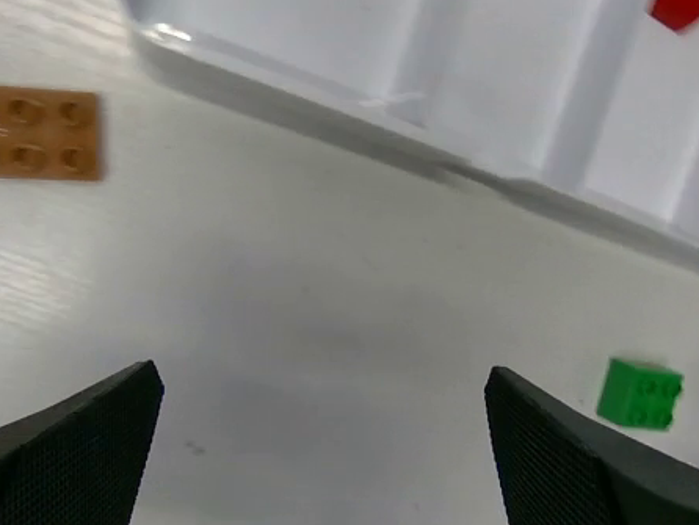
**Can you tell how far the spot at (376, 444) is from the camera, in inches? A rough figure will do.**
11

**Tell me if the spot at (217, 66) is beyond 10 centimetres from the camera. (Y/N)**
Y

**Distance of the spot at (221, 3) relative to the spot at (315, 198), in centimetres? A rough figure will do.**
8

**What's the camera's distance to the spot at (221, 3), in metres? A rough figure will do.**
0.24

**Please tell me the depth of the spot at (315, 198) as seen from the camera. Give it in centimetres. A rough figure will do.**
26

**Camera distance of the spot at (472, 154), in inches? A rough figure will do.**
10

